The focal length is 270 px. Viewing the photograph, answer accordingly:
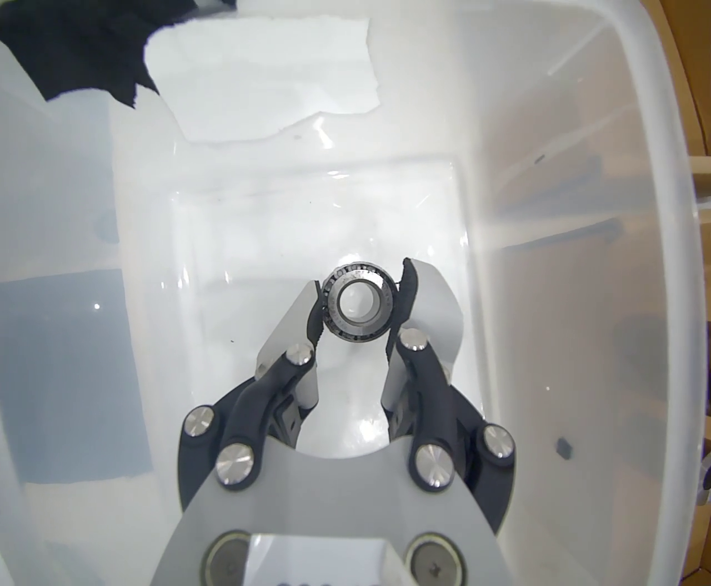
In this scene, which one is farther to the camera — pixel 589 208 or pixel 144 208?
pixel 144 208

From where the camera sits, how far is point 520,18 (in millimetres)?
70

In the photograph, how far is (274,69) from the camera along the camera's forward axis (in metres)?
0.081

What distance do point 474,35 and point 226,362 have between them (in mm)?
178

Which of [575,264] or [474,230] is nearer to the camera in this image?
[575,264]

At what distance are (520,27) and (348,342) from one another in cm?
14.8

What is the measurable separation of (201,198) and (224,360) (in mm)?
92

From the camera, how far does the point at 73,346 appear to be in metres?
0.142

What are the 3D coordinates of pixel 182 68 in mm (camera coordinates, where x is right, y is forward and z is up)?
(-48, 74, 62)

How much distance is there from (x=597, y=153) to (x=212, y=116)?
136mm

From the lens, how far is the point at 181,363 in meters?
0.147

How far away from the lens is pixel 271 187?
0.151 metres

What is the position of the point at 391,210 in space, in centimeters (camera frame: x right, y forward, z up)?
(2.6, 15.4, 4.0)

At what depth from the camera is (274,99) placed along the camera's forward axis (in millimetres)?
94

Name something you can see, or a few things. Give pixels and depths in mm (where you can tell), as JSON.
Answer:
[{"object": "white paper scrap", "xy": [266, 78], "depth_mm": 83}, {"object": "steel bearing ring", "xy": [358, 302]}]

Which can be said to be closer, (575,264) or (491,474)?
(491,474)

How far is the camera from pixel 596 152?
0.081 metres

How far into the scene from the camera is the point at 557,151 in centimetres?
9.5
